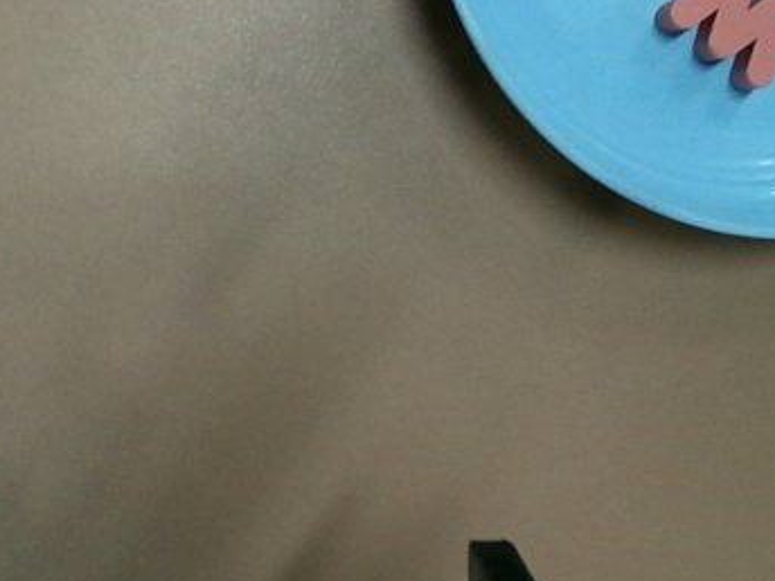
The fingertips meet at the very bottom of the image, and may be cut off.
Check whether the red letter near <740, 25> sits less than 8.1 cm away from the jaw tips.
Nope.
